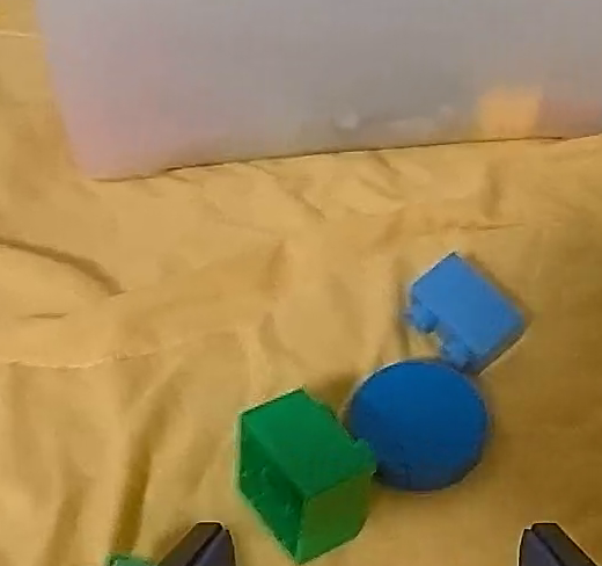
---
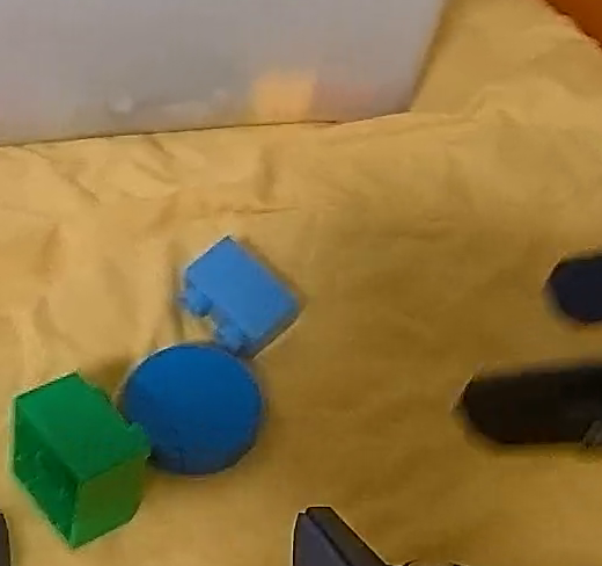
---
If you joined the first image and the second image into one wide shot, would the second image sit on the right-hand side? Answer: Yes.
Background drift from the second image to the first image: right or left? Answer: Right.
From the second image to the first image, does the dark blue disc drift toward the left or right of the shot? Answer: Right.
